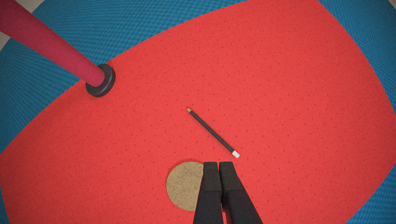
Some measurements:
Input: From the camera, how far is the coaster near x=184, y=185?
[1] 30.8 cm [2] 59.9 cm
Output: 1
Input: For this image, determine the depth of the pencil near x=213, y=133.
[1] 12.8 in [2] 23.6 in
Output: 1
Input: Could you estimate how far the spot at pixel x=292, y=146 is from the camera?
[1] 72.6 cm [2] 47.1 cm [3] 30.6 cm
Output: 3
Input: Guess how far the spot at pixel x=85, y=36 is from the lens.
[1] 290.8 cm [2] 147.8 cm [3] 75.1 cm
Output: 2
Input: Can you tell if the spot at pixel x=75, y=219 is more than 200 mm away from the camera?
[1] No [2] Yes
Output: 2
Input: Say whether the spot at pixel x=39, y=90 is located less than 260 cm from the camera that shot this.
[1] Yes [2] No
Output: 1
